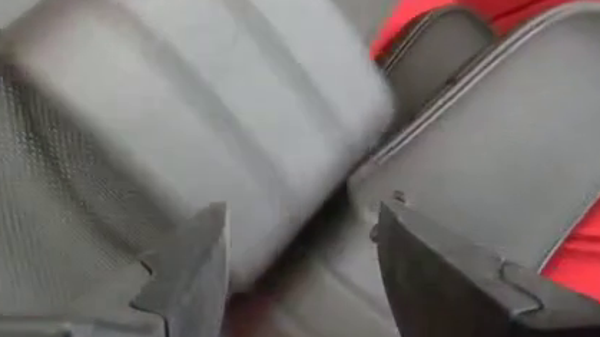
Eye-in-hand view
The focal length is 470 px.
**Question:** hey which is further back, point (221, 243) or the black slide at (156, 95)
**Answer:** I think the black slide at (156, 95).

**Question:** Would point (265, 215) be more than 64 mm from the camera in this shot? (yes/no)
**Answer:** Yes

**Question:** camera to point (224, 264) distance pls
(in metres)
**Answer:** Roughly 0.094 m.

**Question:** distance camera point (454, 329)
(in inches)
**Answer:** 3.0 in, roughly.

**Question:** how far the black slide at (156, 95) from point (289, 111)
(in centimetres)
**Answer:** They're about 4.4 cm apart.

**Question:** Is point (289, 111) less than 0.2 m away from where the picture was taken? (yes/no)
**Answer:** Yes

